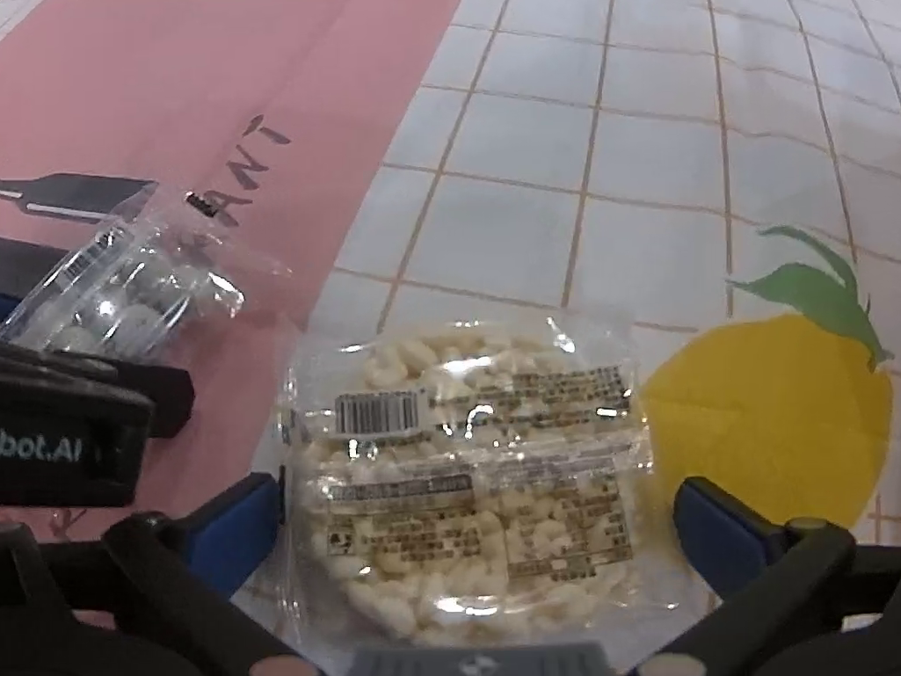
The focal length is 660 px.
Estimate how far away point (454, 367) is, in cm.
14.1
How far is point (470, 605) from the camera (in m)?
0.116
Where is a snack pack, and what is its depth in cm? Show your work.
Pixel: (472, 466)
Edge pixels: (288, 491), (647, 475)
Apparent size = √((647 - 288)² + (491 - 475)²) = 359 px
Actual size ≈ 7.4 cm
Distance = focal length × actual size / apparent size = 660 × 7.4 / 359 = 13.6 cm
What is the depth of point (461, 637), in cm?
11.4
